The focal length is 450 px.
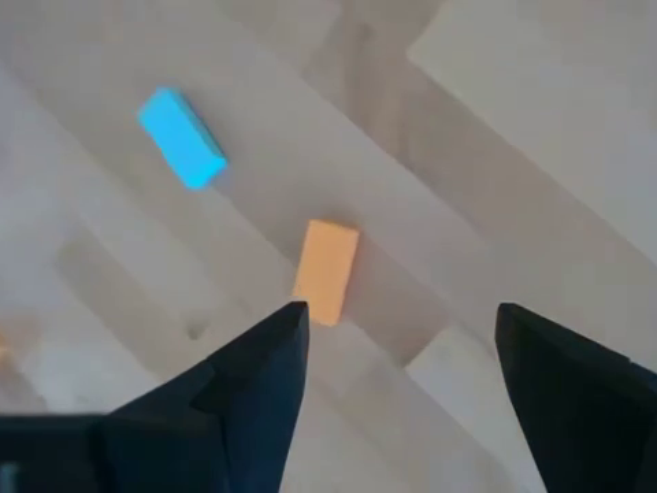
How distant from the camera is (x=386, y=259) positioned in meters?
0.274

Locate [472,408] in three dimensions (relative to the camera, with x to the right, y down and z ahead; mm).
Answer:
(88, 99, 264)

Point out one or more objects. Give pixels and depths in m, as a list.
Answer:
- mid-table orange block (326, 271): 0.274 m

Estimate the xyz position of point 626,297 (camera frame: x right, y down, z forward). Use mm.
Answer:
(162, 28, 228)

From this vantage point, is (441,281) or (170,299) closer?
(441,281)

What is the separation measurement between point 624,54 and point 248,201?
235 millimetres

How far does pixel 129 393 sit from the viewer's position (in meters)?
0.357

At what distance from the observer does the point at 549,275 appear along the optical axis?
24.1 centimetres

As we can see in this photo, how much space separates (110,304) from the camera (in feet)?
1.159

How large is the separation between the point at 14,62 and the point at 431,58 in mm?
321

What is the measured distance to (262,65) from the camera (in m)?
0.290

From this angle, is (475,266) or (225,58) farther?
(225,58)

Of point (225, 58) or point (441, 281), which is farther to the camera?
point (225, 58)

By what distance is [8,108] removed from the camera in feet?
1.201

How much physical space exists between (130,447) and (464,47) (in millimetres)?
261

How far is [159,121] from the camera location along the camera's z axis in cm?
30.7

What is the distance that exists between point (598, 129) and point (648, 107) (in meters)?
0.025

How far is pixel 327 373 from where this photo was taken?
0.296 meters
